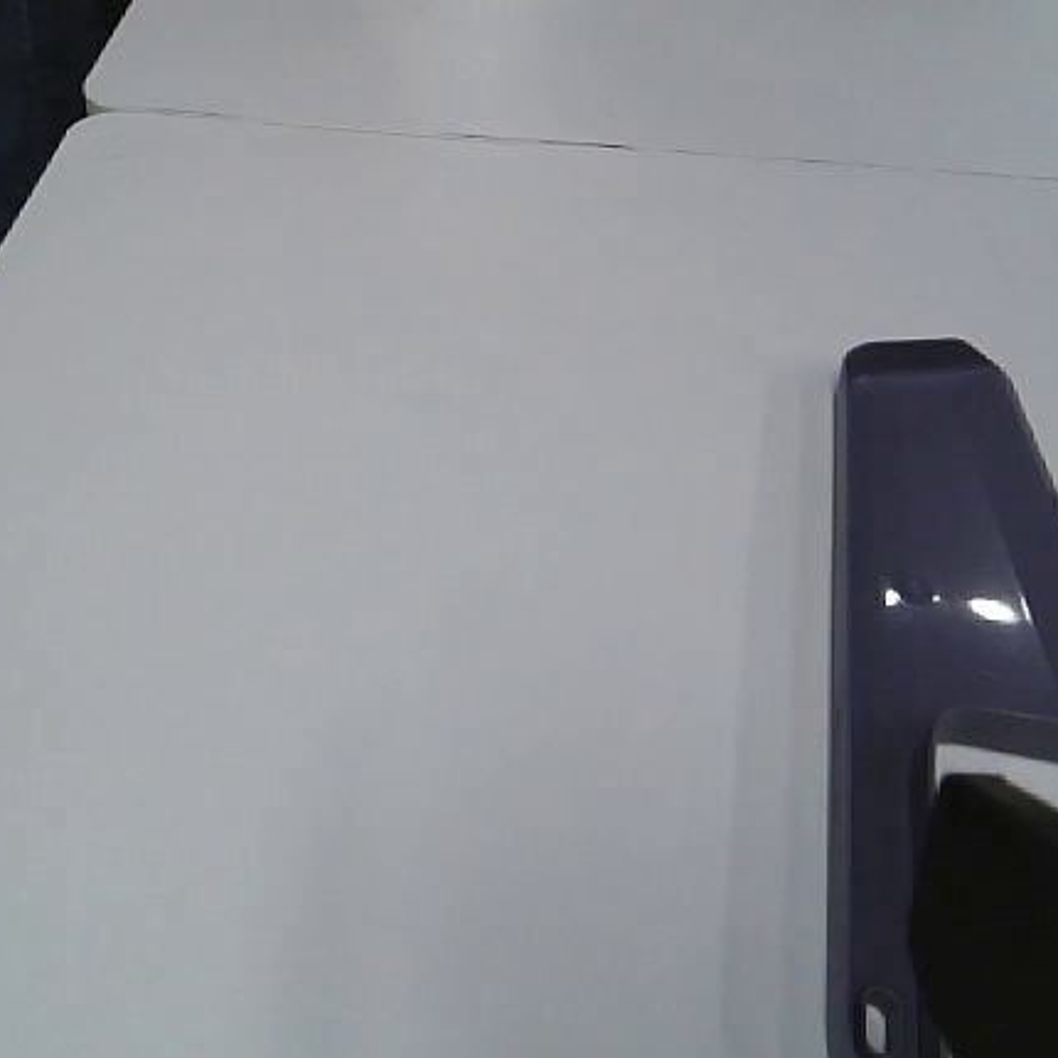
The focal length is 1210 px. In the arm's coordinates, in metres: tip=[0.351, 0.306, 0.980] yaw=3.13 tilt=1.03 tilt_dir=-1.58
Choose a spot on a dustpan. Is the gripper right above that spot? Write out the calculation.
Dustpan: at (958, 569)
Spot straight below the gripper: below the image
Gap right in the image: about 0.197 m
Gap up in the image: about 0.220 m
Image right, in the arm's axes = (cos(yaw), sin(yaw)) = (cos(3.13), sin(3.13)) = (-1.000, 0.012)
Image up, in the arm's axes = (-sin(yaw), cos(yaw)) = (-0.012, -1.000)
Move = gap right * image right + gap up * image up = 0.197 * (-1.000, 0.012) + 0.220 * (-0.012, -1.000) = (-0.200, -0.218) m
New position = tip + move = (0.351, 0.306) + (-0.200, -0.218) = (0.151, 0.088) m
Length of the move = sqrt((-0.200)^2 + (-0.218)^2) = 0.296 m
Lined up (within 0.02 m)? 0.296 >= 0.02, so no
